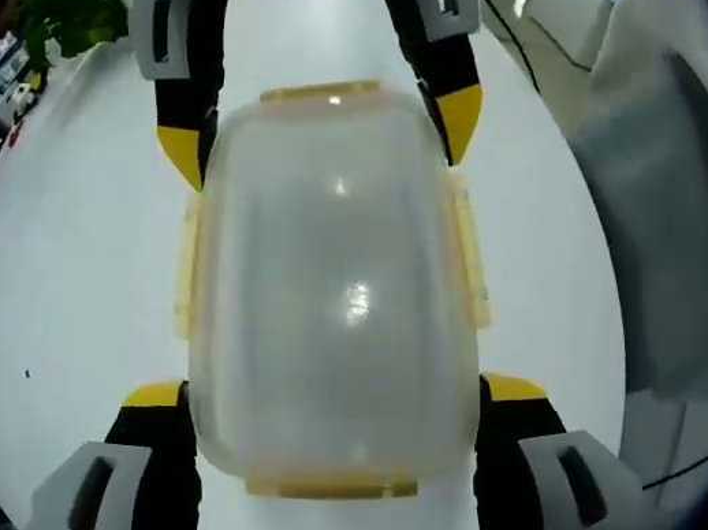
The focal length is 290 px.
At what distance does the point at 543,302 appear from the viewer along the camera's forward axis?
168 millimetres

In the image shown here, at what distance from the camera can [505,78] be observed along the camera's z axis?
0.23 meters

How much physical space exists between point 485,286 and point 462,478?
13.0cm

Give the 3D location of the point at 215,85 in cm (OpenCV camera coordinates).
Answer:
(-5.6, -7.4, 9.3)

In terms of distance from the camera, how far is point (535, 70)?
1300 millimetres

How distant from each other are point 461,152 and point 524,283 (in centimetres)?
10.5

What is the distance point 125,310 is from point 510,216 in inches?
11.63

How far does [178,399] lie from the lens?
78 mm

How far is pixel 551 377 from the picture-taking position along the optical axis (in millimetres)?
155

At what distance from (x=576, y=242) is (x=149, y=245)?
0.33m

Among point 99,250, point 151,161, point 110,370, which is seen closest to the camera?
point 110,370

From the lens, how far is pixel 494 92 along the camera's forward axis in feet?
0.72

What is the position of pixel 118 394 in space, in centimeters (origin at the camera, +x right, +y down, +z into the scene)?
(-17.8, 10.4, 15.1)

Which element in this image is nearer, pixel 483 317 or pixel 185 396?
pixel 185 396

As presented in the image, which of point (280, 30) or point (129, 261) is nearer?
point (129, 261)

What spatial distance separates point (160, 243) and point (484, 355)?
0.781 feet

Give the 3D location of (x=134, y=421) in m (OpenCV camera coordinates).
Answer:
(-0.065, 0.050, 0.060)

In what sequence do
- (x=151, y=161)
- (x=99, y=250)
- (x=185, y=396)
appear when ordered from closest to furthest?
(x=185, y=396), (x=99, y=250), (x=151, y=161)

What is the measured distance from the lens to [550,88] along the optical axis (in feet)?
4.13

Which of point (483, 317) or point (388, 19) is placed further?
point (388, 19)

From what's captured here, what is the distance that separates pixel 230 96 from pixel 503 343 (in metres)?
0.30

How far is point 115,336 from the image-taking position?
6.42 inches

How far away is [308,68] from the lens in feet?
0.75
